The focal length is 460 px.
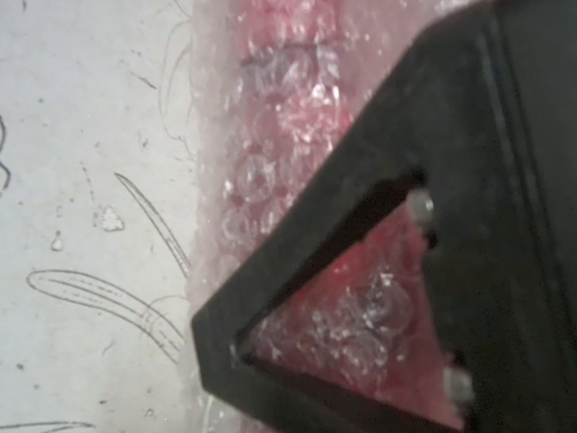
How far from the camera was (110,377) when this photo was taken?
0.128m

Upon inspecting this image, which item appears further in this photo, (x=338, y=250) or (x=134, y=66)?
(x=134, y=66)

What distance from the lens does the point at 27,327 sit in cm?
12.4

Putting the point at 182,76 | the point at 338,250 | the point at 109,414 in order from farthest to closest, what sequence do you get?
the point at 182,76
the point at 109,414
the point at 338,250

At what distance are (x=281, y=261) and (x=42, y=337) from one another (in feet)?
0.250

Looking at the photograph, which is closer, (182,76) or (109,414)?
(109,414)

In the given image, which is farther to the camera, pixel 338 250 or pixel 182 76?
pixel 182 76

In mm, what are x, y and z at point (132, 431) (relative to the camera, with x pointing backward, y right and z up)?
(-128, -42, -55)

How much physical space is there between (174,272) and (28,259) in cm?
3.6

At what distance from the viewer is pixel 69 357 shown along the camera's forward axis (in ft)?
0.412

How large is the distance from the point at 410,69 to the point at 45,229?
0.107 metres

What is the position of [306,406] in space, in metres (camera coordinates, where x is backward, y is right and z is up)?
(-0.081, 0.003, -0.032)

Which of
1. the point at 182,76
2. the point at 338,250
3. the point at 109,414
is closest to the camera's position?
the point at 338,250

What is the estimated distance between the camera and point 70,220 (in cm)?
13.2

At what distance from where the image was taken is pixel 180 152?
0.145 metres

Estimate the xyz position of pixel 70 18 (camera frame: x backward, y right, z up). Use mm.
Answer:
(-140, -61, 51)

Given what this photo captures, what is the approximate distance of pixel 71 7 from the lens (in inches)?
5.54

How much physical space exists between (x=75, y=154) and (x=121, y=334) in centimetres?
4.8

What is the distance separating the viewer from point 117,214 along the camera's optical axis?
0.445 feet

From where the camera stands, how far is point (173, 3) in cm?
15.1

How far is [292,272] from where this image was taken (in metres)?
0.084

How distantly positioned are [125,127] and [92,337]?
5.6 cm

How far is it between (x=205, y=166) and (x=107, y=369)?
0.061 meters
